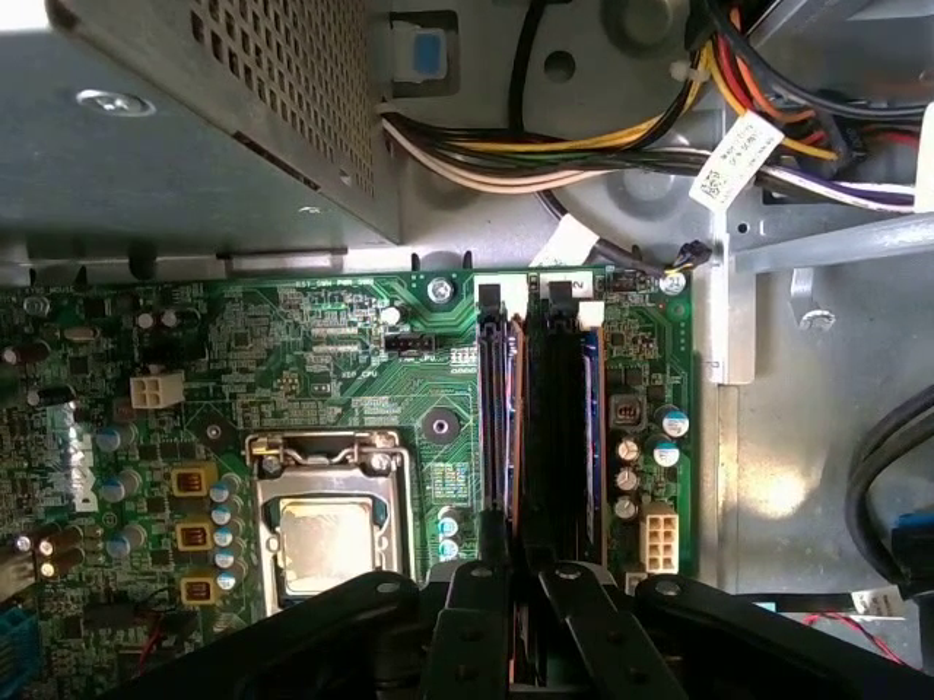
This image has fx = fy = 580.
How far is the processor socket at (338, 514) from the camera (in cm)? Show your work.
Real size ≈ 5.0 cm
Endpoints: (258, 525), (410, 506)
Apparent size = √((410 - 258)² + (525 - 506)²) = 153 px
Depth = focal length · real size / apparent size = 580 · 5.0 / 153 = 19.0 cm
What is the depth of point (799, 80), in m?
0.154
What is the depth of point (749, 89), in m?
0.141
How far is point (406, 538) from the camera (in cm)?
18.7
